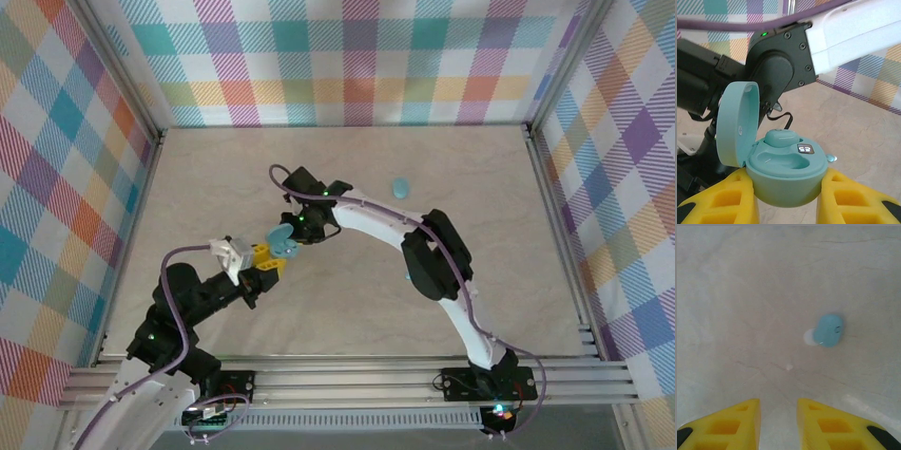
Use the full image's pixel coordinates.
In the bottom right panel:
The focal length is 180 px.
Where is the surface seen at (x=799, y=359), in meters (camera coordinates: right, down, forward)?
(0.008, 0.017, 0.144)

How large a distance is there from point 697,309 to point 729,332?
51mm

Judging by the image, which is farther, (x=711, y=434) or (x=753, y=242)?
(x=753, y=242)

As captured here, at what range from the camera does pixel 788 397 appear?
0.515 ft

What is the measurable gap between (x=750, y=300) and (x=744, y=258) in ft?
0.11

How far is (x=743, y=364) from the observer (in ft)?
0.57

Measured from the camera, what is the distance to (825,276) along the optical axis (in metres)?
0.12

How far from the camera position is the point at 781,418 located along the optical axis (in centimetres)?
16.6

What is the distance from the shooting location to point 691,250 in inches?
6.84

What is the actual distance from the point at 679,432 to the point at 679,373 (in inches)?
8.18

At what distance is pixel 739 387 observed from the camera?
0.600 ft

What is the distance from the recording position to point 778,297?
14.1 cm

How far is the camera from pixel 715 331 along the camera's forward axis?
0.598 feet

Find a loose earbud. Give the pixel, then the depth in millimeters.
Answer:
[828,329], 116 millimeters

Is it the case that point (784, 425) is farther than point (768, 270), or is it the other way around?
point (784, 425)

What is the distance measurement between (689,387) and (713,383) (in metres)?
0.05

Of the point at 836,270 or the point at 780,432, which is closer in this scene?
the point at 836,270

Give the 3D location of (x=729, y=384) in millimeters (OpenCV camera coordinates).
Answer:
(-62, 49, 189)
